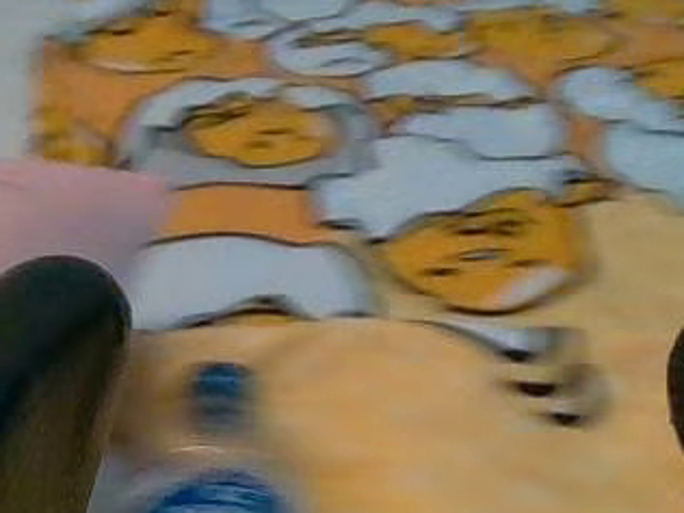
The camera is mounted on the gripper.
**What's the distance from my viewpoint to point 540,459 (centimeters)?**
Approx. 32.5 centimeters.

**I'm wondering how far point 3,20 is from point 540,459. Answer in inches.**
Approx. 29.3 inches.

